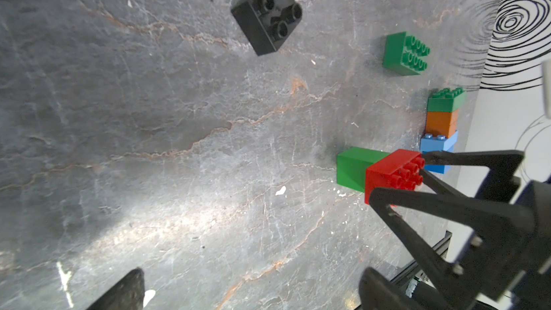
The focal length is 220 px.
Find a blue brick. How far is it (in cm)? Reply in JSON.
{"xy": [432, 143], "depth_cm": 35.1}
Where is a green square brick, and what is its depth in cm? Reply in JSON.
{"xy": [445, 100], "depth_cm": 33.6}
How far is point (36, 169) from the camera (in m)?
0.096
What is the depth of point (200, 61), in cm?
13.0
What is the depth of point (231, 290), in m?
0.175
